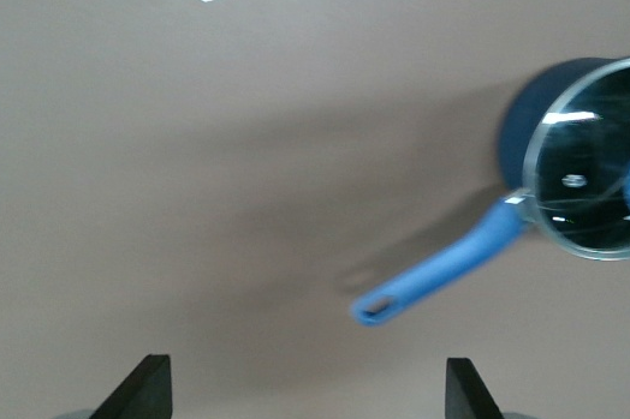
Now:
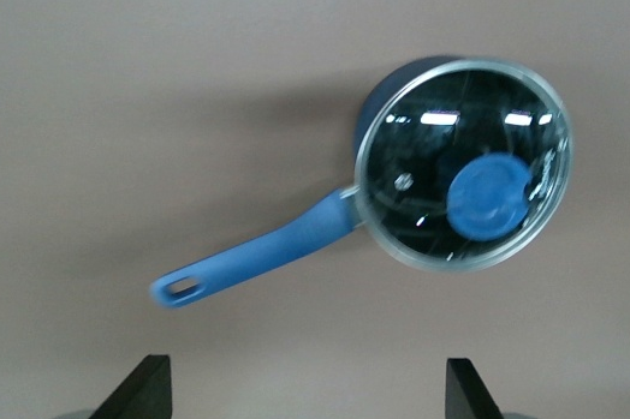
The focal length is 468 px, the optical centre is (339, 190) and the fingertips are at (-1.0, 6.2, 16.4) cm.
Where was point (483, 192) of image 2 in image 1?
out of view
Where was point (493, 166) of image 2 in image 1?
out of view
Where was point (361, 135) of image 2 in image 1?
[520, 143]
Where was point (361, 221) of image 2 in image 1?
[532, 223]
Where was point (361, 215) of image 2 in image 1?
[534, 217]
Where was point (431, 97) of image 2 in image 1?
[593, 100]
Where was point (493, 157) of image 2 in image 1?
out of view
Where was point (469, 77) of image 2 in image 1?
[626, 75]
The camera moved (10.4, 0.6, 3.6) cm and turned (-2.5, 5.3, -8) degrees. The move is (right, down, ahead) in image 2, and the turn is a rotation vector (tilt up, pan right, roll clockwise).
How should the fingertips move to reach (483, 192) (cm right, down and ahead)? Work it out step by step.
Match in image 1: out of view, so can't triangulate
Depth ≈ 32.2 cm
Right of the camera = (x − centre x) × depth ÷ focal length = (483 − 339) × 32.2 ÷ 468 = 9.9 cm
Down from the camera = (y − centre y) × depth ÷ focal length = (192 − 190) × 32.2 ÷ 468 = 0.1 cm
Offset = (right, down, depth) − fingertips = (9.9, 0.1, 32.2) − (-1.0, 6.2, 16.4) = (10.9, -6.1, 15.8) cm
Between the fingers? no
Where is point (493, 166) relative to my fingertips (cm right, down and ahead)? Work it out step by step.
Match in image 1: out of view, so can't triangulate
Depth ≈ 31.7 cm
Right of the camera = (x − centre x) × depth ÷ focal length = (493 − 339) × 31.7 ÷ 468 = 10.4 cm
Down from the camera = (y − centre y) × depth ÷ focal length = (166 − 190) × 31.7 ÷ 468 = -1.6 cm
Offset = (right, down, depth) − fingertips = (10.4, -1.6, 31.7) − (-1.0, 6.2, 16.4) = (11.4, -7.8, 15.3) cm
Between the fingers? no
